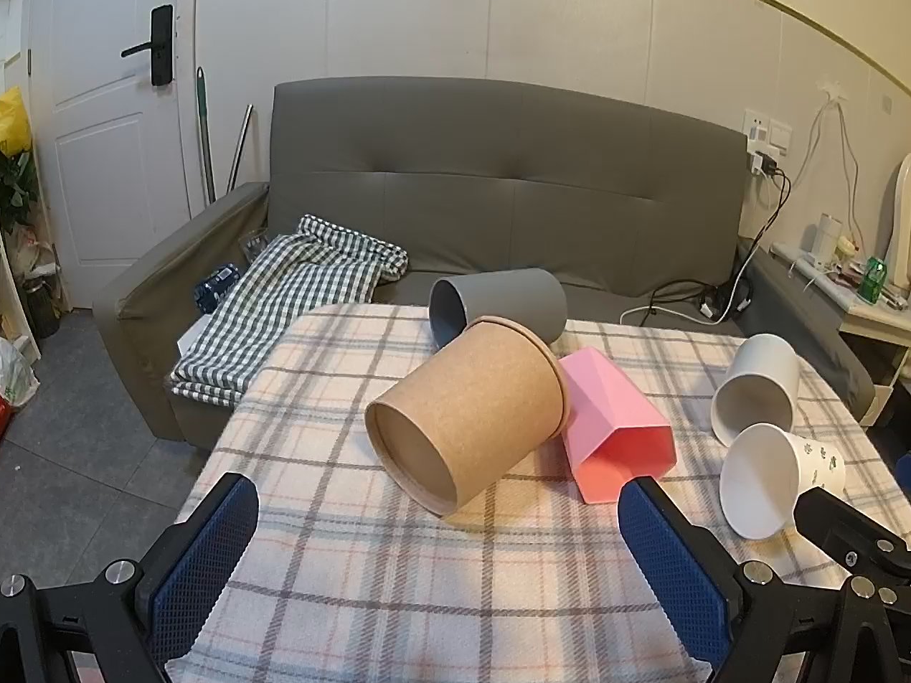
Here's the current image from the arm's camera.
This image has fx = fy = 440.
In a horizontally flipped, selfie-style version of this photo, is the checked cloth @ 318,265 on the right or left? Right.
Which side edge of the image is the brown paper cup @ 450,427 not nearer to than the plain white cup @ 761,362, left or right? Right.
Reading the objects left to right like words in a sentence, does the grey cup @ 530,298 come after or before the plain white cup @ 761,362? Before.
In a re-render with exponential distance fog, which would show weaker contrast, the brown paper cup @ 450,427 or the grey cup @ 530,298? The grey cup.
